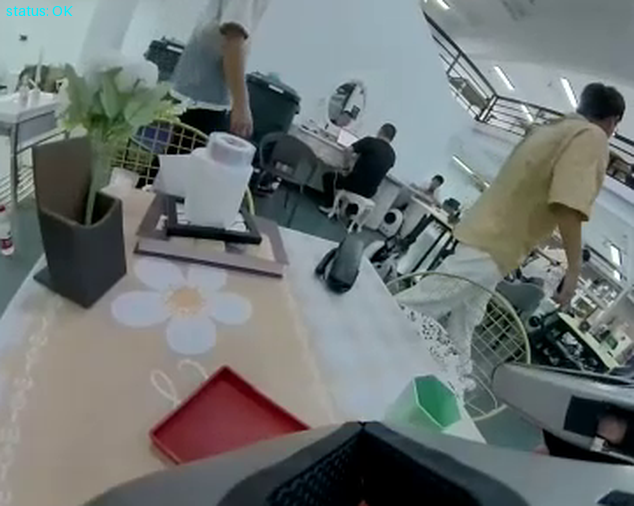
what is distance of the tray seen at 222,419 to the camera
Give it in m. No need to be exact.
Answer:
0.2 meters
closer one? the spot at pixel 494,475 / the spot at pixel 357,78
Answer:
the spot at pixel 494,475
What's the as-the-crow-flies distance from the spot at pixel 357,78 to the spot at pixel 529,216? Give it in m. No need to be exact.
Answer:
3.0 meters
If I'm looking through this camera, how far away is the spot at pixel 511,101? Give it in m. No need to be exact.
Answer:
4.0 meters
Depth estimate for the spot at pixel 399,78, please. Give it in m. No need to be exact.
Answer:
3.1 meters
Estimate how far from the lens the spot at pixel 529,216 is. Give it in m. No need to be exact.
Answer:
0.8 meters
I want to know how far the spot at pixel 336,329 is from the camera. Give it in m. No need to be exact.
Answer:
0.4 meters
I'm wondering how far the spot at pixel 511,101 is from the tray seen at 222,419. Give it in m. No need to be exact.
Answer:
6.2 meters
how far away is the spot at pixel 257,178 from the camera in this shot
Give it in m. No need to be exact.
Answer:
2.4 meters
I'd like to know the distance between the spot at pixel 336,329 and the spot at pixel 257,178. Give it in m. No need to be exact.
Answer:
2.2 meters
